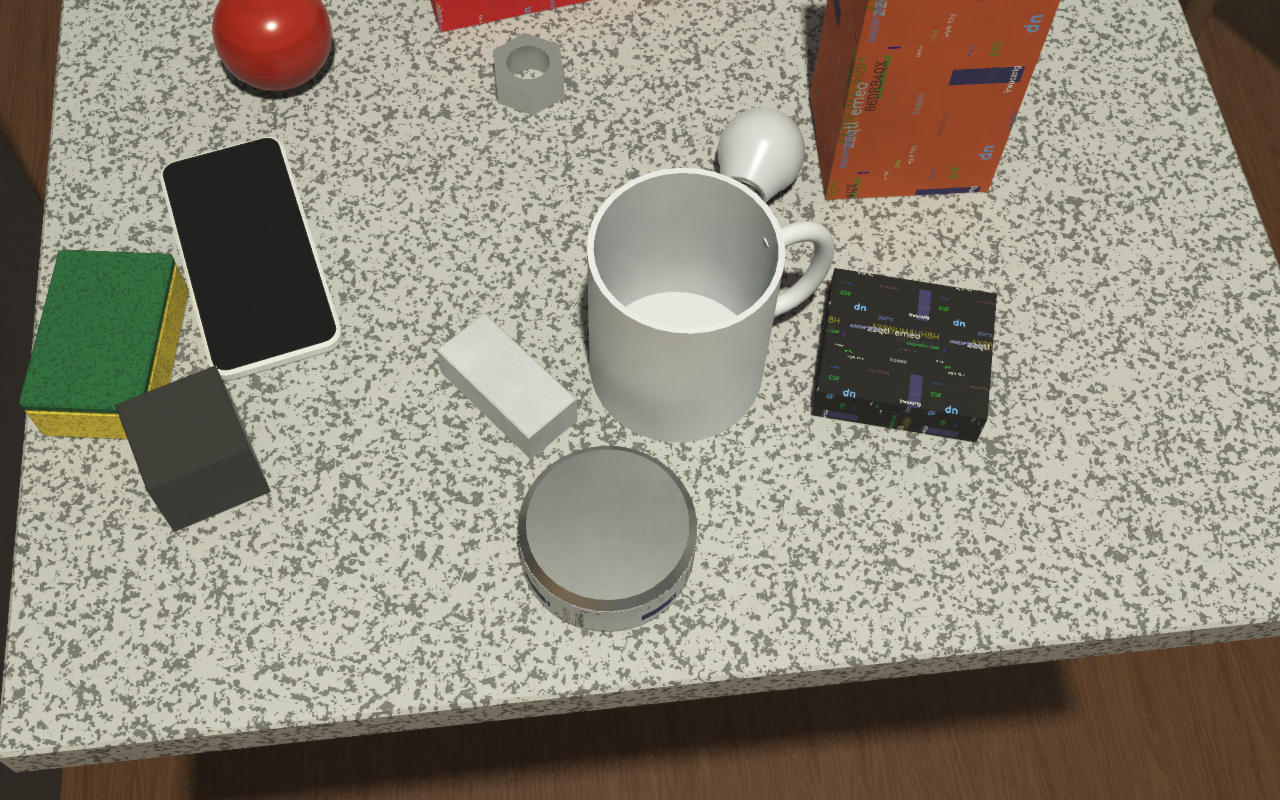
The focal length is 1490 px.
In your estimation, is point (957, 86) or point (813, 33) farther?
point (813, 33)

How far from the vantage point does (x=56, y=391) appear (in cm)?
72.7

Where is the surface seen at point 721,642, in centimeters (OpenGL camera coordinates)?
(3.9, -11.6, -71.0)

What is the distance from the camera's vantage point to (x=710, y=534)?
736mm

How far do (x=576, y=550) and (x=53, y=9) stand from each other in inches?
64.95

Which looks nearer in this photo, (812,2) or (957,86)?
(957,86)

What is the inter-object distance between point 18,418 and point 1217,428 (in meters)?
1.186

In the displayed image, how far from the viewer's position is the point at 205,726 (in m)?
0.686

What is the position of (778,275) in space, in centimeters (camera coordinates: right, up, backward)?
(6.3, 5.7, -67.8)

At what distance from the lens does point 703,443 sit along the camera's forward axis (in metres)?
0.759

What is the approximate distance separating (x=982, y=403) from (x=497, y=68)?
1.091 ft

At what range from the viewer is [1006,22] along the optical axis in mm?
712

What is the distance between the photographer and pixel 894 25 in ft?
2.324

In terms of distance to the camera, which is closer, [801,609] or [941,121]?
[801,609]

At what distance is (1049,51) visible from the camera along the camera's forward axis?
88.6 centimetres

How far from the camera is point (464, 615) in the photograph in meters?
0.714

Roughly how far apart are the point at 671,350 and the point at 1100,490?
9.47 inches
